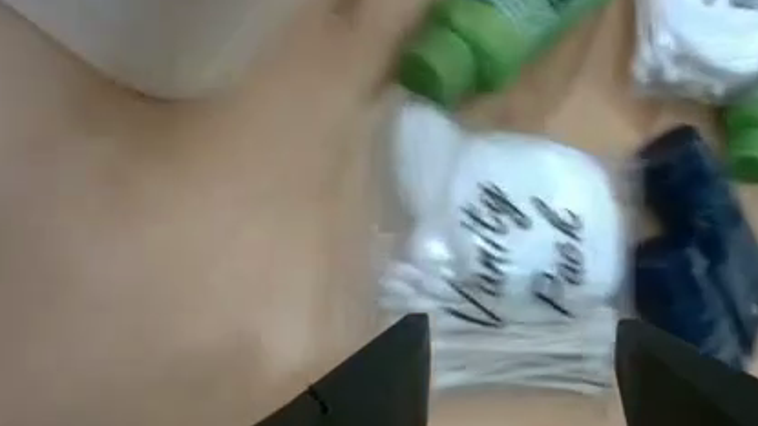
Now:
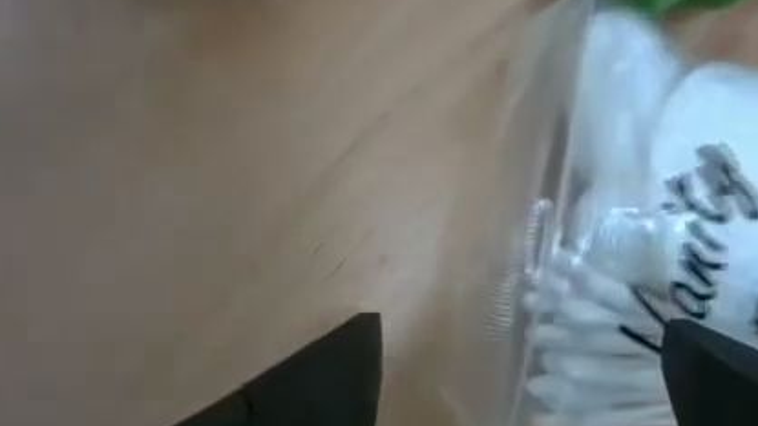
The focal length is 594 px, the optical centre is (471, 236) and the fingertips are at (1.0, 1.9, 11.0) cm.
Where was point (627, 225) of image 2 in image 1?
[442, 242]
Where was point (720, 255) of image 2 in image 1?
[505, 254]
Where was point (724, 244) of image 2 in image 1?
[506, 247]
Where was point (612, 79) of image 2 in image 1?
[421, 151]
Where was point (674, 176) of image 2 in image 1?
[468, 207]
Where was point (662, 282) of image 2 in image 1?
[470, 277]
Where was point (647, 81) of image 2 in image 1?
[442, 149]
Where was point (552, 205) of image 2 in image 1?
[393, 235]
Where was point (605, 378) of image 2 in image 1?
[448, 349]
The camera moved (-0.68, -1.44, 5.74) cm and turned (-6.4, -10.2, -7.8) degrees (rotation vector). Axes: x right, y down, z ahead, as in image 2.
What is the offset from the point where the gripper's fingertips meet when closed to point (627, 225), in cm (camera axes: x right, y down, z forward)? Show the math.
Match in image 1: (442, 242)
Lens distortion: small
Without the rotation = (442, 242) rotated by (6.4, 10.2, 7.8) degrees = (552, 178)
Parallax in x = 552 − 627 = -75 px
Pixels from centre = 552 − 471 = 81 px
Depth = (focal length × move right − pixels from centre × move ahead) / parallax = (594 × (-0.68) − 81 × 5.74) / (-75) = (-403.92 − 464.94) / (-75) = -868.86 / (-75) = 11.6 cm
Right of the camera = (x − centre x) × depth / focal length = (627 − 471) × 11.6 / 594 = 3.0 cm
Down from the camera = (y − centre y) × depth / focal length = (225 − 236) × 11.6 / 594 = -0.2 cm
Offset = (right, down, depth) − fingertips = (3.0, -0.2, 11.6) − (1.0, 1.9, 11.0) = (2.0, -2.1, 0.6) cm
If I closed now, would that point be between the fingertips? maybe
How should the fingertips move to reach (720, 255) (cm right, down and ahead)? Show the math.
Match in image 1: (505, 254)
Lens distortion: small
Without the rotation = (505, 254) rotated by (6.4, 10.2, 7.8) degrees = (615, 199)
Parallax in x = 615 − 720 = -105 px
Pixels from centre = 615 − 471 = 144 px
Depth = (focal length × move right − pixels from centre × move ahead) / parallax = (594 × (-0.68) − 144 × 5.74) / (-105) = (-403.92 − 826.56) / (-105) = -1230.48 / (-105) = 11.7 cm
Right of the camera = (x − centre x) × depth / focal length = (720 − 471) × 11.7 / 594 = 4.9 cm
Down from the camera = (y − centre y) × depth / focal length = (255 − 236) × 11.7 / 594 = 0.4 cm
Offset = (right, down, depth) − fingertips = (4.9, 0.4, 11.7) − (1.0, 1.9, 11.0) = (3.9, -1.5, 0.7) cm
If I closed now, would that point be between the fingertips? maybe
